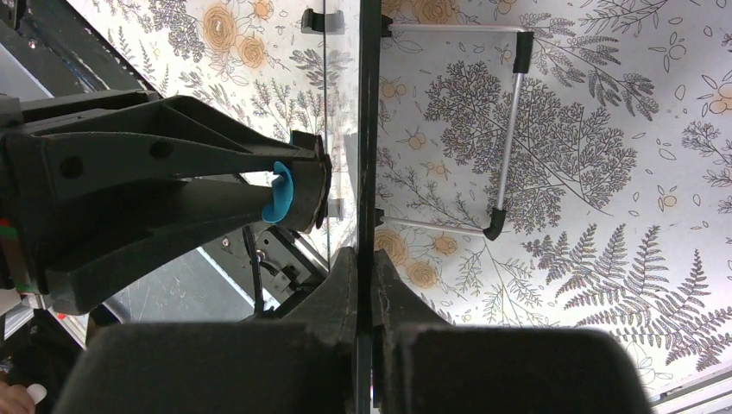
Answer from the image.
### What depth would a depth sensor at the camera report for the spot at pixel (693, 128), in centimetres? Leave out the unit.
22.8

### What's the distance between the spot at pixel (84, 159) and the spot at pixel (693, 128), in centimetres? Leave out the unit.
31.6

### What is the distance between the camera and the spot at pixel (587, 290), in centimetres? Leave out the unit.
28.6

### In terms of distance from the camera, by what margin does the spot at pixel (621, 190) exceed the spot at pixel (84, 159), in centimetres? Leave out the unit.
12.7

### Need depth of the spot at pixel (210, 302) from the camera. In centimetres, please. Leave out the unit.
48.3

### If I'm looking through this camera, how far away is the spot at pixel (215, 129), in centimetres? Leave out the unit.
20.1

### Along the viewing direction, how far away is the spot at pixel (567, 187), in centimetres? Leave out the unit.
26.8

